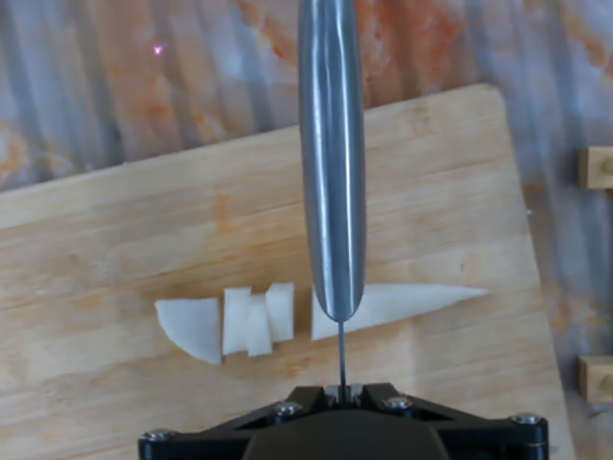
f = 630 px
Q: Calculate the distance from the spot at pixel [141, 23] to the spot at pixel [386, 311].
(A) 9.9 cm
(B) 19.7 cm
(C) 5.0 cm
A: B
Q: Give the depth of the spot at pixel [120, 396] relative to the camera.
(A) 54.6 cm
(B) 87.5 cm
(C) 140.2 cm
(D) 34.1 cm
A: D
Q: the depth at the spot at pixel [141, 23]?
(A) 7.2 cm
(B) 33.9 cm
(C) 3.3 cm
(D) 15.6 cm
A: B
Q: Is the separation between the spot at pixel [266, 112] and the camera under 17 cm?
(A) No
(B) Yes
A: A
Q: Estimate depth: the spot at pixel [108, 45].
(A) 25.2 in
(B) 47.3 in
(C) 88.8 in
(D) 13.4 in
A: D
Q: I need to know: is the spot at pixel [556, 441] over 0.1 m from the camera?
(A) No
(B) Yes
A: B
